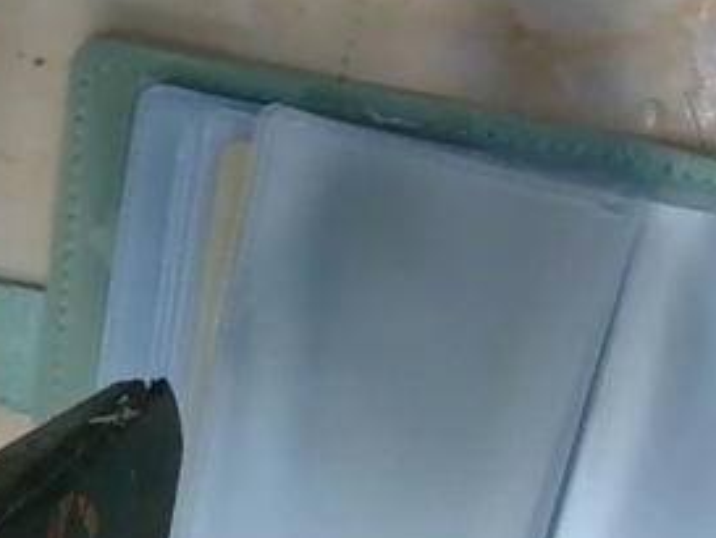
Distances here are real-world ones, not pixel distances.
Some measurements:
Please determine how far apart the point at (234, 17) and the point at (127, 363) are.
about 5.7 cm
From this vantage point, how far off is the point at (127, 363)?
about 18.3 cm
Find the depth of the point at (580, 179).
about 16.8 cm
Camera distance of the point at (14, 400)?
about 18.8 cm
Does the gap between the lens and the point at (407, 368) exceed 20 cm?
no
